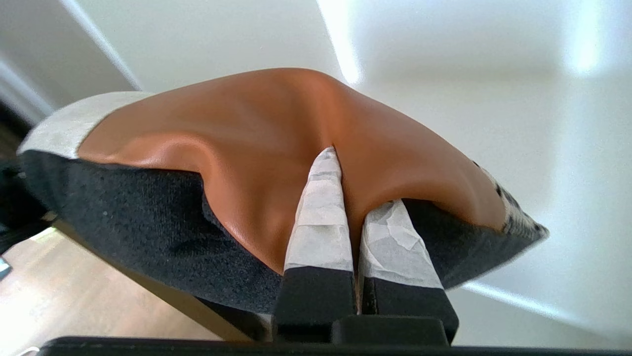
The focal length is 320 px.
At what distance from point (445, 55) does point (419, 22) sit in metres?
0.088

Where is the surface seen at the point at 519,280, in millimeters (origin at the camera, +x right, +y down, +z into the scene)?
(249, 124, 391)

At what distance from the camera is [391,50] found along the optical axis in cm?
72.2

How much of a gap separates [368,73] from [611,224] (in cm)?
57.2

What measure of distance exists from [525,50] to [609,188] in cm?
29.3

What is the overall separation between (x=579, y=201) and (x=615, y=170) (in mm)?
73

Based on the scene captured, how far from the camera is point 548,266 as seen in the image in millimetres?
384

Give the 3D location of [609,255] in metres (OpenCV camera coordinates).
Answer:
(0.340, 0.088, 0.366)

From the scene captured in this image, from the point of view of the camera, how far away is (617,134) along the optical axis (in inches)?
18.09

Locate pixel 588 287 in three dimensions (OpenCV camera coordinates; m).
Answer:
(0.307, 0.121, 0.356)

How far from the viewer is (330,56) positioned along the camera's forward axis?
2.634 ft

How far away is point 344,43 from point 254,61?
26.0 cm

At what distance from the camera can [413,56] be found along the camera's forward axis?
0.701 m

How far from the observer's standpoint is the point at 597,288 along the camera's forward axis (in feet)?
1.156

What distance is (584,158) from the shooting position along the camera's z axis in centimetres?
45.1

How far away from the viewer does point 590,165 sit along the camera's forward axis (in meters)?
0.443

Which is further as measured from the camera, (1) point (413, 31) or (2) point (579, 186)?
(1) point (413, 31)

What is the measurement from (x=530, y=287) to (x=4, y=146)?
2.559ft

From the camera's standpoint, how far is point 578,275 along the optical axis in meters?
0.366
